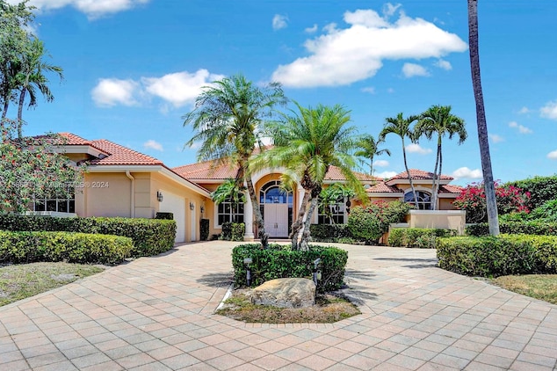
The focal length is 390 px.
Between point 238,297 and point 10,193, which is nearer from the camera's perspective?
point 238,297

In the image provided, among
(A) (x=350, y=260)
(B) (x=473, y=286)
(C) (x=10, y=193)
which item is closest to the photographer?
(B) (x=473, y=286)

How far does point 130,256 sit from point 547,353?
1173cm

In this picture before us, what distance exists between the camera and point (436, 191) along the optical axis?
24.2 m

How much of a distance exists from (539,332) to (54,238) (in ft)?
39.2

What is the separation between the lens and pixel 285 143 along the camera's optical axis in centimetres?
938

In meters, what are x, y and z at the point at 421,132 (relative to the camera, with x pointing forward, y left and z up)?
(23.05, -8.35, 3.11)

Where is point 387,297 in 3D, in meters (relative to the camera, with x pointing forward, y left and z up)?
(8.18, -2.25, -2.33)

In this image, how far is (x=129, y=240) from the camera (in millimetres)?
12481

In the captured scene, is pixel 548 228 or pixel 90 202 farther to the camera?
pixel 90 202

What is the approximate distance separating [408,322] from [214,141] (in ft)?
19.4

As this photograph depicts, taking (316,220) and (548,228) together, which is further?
(316,220)

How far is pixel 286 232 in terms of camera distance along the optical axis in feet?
84.6

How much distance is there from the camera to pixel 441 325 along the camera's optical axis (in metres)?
6.28

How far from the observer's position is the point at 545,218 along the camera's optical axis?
52.2 ft

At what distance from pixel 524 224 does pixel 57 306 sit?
47.5 ft

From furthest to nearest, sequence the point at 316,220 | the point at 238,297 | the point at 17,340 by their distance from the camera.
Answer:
the point at 316,220, the point at 238,297, the point at 17,340

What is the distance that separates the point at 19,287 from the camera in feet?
27.1

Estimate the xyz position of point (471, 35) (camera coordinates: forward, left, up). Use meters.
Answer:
(12.14, -5.94, 4.61)

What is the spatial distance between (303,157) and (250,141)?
5.17 feet

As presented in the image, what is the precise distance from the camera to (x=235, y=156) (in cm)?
1022

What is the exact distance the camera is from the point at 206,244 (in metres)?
19.9

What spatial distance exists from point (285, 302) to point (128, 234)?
8.41 meters
